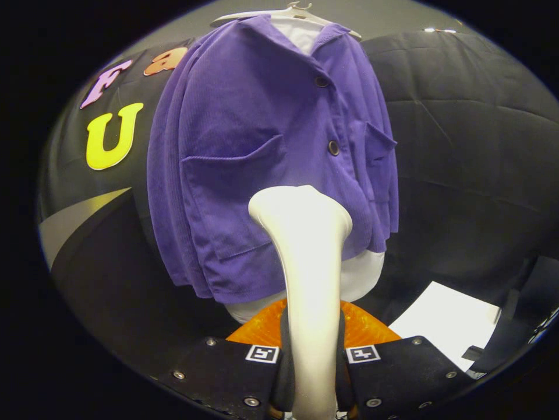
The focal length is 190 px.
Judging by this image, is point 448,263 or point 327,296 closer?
point 327,296

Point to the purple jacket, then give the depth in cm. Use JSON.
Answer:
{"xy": [261, 163], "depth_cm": 22.8}

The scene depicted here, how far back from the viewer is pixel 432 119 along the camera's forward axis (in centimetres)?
43.7

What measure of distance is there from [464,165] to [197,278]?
2.519ft

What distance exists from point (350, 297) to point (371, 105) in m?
0.439

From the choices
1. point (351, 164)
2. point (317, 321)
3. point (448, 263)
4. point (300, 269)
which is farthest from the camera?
point (448, 263)

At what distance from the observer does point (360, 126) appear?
235 mm

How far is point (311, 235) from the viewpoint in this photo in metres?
0.131

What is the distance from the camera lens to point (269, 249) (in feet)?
0.797

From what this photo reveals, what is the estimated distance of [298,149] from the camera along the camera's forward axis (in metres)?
0.242

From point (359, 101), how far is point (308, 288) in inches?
11.85

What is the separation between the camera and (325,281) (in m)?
0.112

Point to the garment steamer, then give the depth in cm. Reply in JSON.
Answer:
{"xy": [308, 280], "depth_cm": 11.3}

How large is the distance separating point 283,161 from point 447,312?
0.752 m

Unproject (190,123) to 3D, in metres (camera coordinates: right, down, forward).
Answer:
(-0.109, -0.114, 0.185)

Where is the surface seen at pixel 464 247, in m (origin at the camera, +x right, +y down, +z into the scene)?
(0.634, 0.146, 0.414)

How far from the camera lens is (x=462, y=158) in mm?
381

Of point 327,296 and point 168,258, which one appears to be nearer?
point 327,296

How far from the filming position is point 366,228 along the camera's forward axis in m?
0.236
